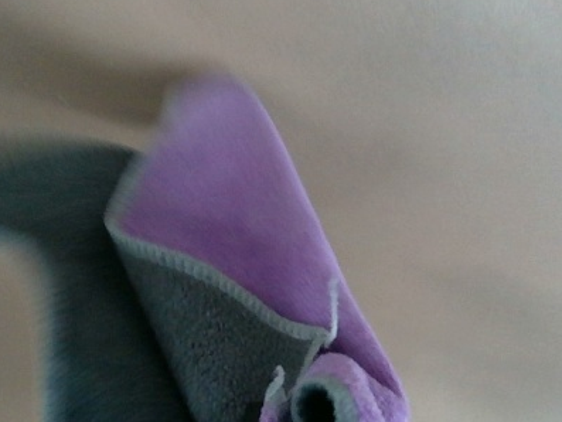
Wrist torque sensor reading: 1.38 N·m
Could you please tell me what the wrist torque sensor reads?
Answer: The wrist torque sensor reads 1.38 N·m.
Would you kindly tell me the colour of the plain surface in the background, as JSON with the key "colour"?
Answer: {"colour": "beige"}
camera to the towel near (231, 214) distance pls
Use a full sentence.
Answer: Along the camera's viewing axis, the towel near (231, 214) is 26.8 centimeters out.
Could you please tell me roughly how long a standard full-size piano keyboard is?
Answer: A standard 88-key piano keyboard is about 1.2 metres long.
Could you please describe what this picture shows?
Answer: A folded, two-sided cloth in purple and dark grey, with a stitched edge, is seen close up over a plain beige surface, with part of the view blurred.
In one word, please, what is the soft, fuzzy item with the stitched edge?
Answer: Towel
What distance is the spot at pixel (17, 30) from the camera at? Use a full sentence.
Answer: In this image, the depth of the spot at pixel (17, 30) is roughly 27.9 centimeters.
